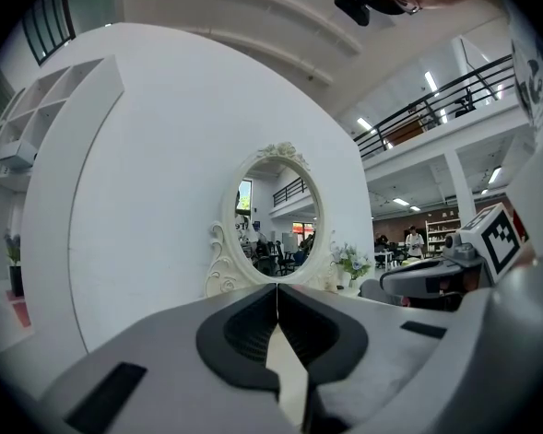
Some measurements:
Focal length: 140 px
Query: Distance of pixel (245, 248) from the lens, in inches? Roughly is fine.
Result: The camera is 22 inches from pixel (245, 248).
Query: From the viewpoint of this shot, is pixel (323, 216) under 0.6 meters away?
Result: no
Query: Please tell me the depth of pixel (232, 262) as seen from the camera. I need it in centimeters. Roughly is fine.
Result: 50 centimeters or so.
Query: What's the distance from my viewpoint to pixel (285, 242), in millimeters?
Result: Around 658 millimeters.
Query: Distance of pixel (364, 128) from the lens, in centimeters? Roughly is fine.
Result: I'd estimate 402 centimeters.
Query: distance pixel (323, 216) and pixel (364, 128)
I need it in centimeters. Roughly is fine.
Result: Looks like 558 centimeters.
